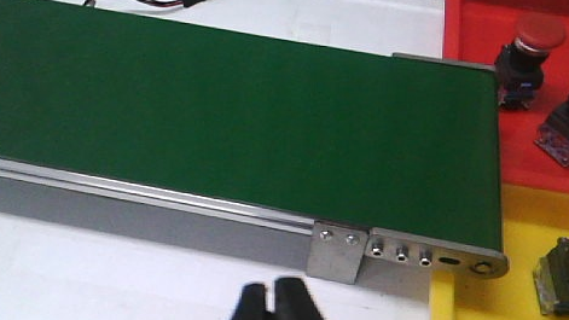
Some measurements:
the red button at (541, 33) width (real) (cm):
3.5
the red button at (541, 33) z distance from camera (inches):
17.5
